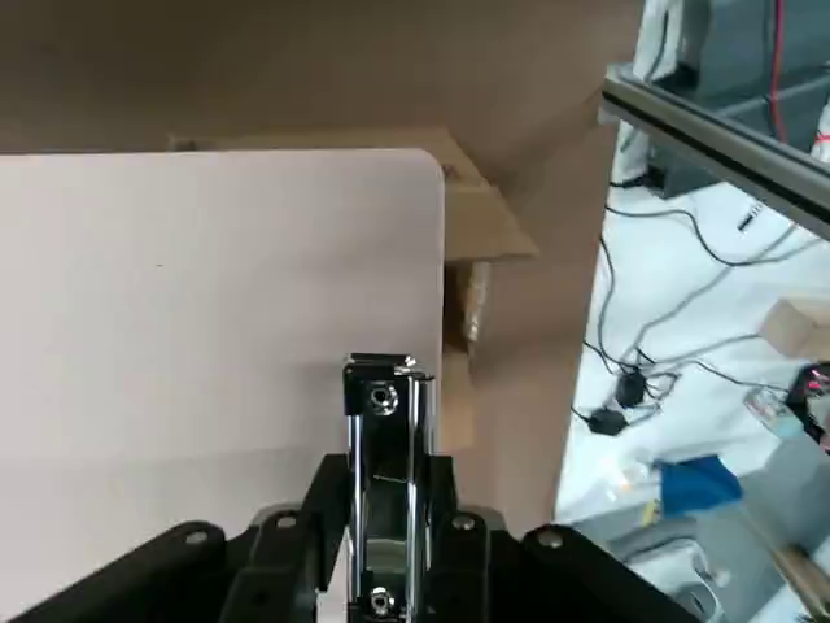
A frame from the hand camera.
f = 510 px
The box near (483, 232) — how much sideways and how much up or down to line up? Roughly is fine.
You'd go 6 centimetres right and 9 centimetres up.

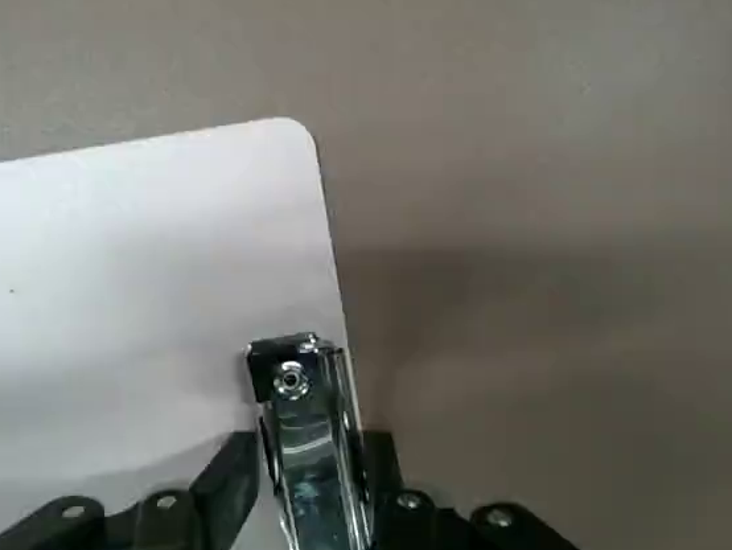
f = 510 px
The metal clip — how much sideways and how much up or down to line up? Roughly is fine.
You'd go 0 centimetres left and 3 centimetres up.

